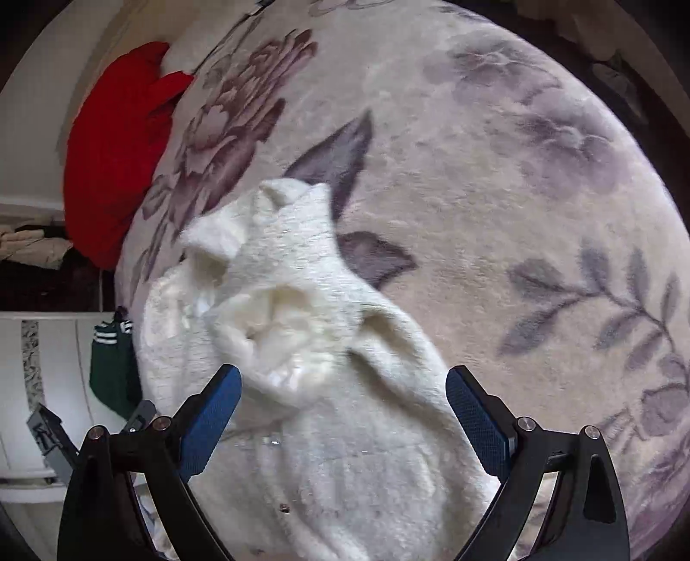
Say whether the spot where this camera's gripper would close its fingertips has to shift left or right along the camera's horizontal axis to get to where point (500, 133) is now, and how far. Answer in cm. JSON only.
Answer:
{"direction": "right", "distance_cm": 14.5}

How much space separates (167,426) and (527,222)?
24.7 cm

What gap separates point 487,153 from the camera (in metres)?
0.188

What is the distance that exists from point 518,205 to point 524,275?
0.193 ft

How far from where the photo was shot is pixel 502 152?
7.11 inches

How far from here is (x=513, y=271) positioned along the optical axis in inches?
6.67

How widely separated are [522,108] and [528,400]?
0.877ft

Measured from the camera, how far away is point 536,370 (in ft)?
0.488

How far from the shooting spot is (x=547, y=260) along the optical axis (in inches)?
6.15

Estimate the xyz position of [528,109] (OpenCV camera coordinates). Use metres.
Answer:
(0.186, -0.185, 0.166)

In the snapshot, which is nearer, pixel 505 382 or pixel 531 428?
pixel 531 428

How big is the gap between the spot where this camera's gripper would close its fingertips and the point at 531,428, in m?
0.090

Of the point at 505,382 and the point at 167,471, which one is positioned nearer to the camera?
the point at 167,471

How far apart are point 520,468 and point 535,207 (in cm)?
19.6

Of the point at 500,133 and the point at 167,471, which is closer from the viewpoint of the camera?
the point at 167,471

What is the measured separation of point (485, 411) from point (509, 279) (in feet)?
0.427

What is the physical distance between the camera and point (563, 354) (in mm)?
140

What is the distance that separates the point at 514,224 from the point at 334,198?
176 mm

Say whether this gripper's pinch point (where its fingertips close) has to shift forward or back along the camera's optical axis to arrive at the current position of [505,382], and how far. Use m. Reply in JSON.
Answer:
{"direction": "forward", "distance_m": 0.030}

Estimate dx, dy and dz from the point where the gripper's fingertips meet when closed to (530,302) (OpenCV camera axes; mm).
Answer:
(136, -31, 30)

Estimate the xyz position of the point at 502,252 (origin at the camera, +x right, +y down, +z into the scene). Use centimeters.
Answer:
(12.2, -3.3, 17.6)

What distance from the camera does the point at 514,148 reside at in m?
0.174

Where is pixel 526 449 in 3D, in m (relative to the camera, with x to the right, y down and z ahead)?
(0.053, 0.045, 0.053)

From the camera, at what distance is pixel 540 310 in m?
0.154

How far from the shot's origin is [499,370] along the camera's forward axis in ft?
0.538
